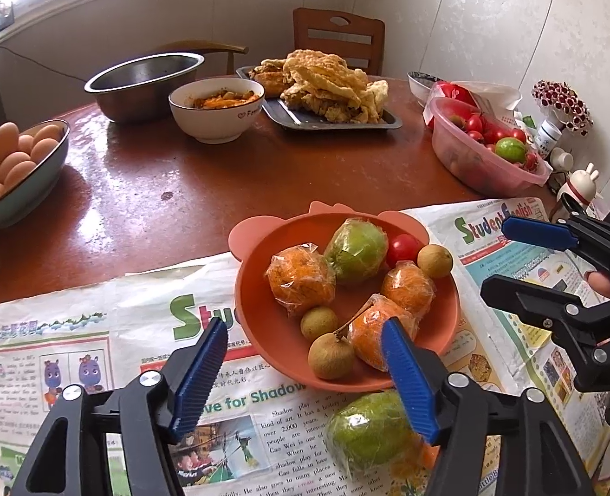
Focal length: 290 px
- Camera-to-surface at (309, 357) range? (Unit: centimeters) Answer in a sentence.
- It's 15.1 cm away.
- Which is farther away in this picture, the surface at (431, 250) or the surface at (115, 164)? Answer in a sentence.
- It's the surface at (115, 164).
- What's the distance from my viewpoint to the surface at (359, 320)? (Unit: centimeters) Answer in a sentence.
- I'd estimate 16.0 cm.
- Which of the surface at (115, 54) and the surface at (165, 248) is at the greater distance from the camera? Tell me briefly.
- The surface at (115, 54), I'd say.
- Is it more than 60 cm from the camera to the surface at (117, 86)?
- no
- From the surface at (115, 54), how far is the surface at (165, 248)? (Unit: centimeters) Tell me briefly.
- Roughly 100.8 cm in a straight line.
